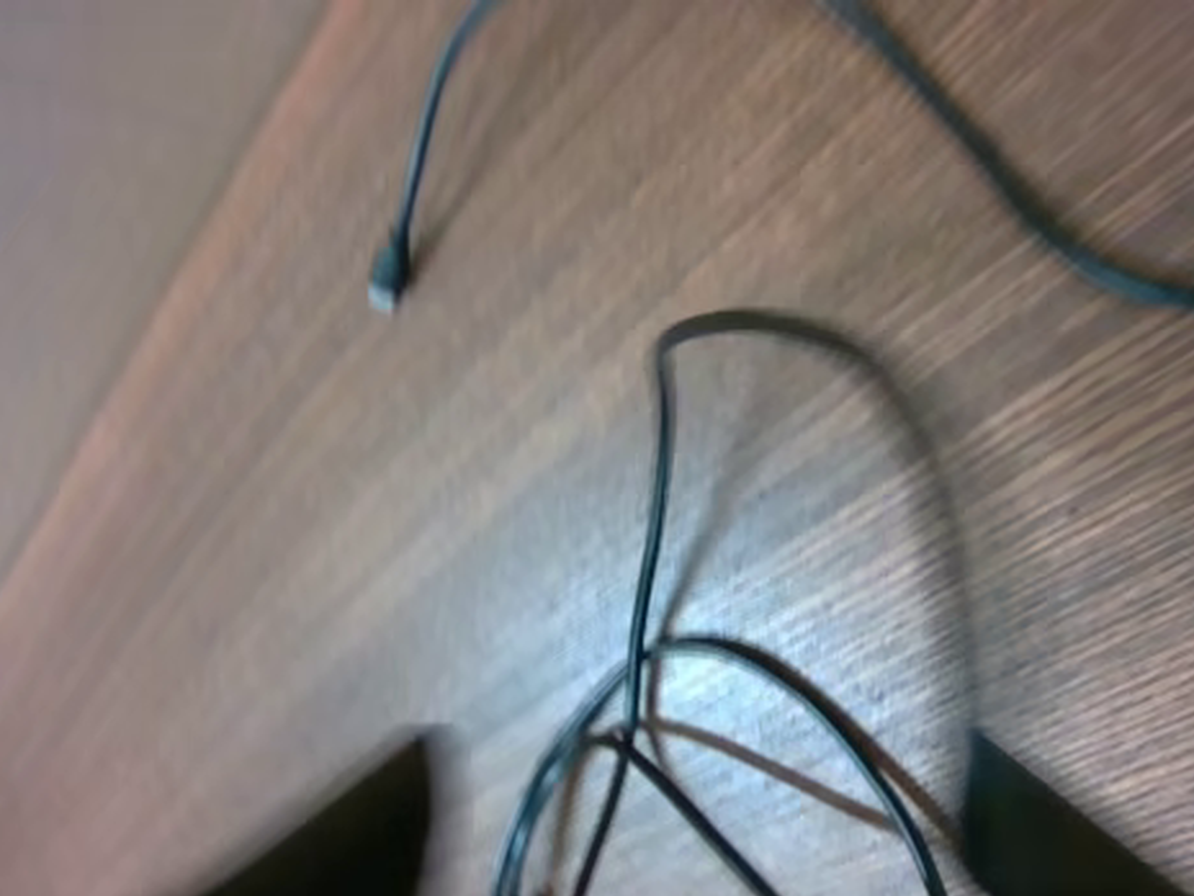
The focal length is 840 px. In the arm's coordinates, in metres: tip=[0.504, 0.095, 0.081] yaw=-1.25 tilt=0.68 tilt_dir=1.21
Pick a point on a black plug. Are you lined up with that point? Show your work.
Black plug: at (389, 274)
Spot straight below the gripper: (945, 625)
Error right in the image ≈ -0.170 m
Error up in the image ≈ 0.089 m
Image right, in the arm's axes = (cos(yaw), sin(yaw)) = (cos(-1.25), sin(-1.25)) = (0.315, -0.949)
Image up, in the arm's axes = (-sin(yaw), cos(yaw)) = (0.949, 0.315)
Move = error right × image right + error up × image up = -0.170 × (0.315, -0.949) + 0.089 × (0.949, 0.315) = (0.031, 0.189) m
Goal = tip + move = (0.504, 0.095) + (0.031, 0.189) = (0.535, 0.284) m
Length of the move = √(0.031² + 0.189²) = 0.192 m
Lined up (within 0.02 m)? 0.192 ≥ 0.02, so no
